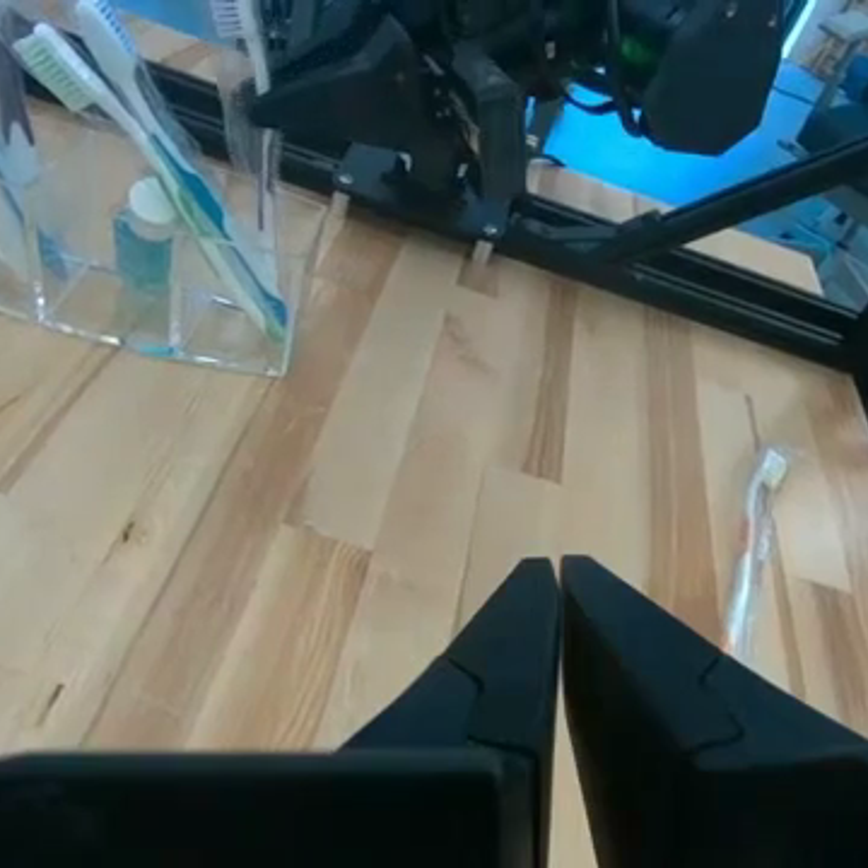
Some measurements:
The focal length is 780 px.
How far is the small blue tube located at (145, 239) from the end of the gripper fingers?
33.1 centimetres
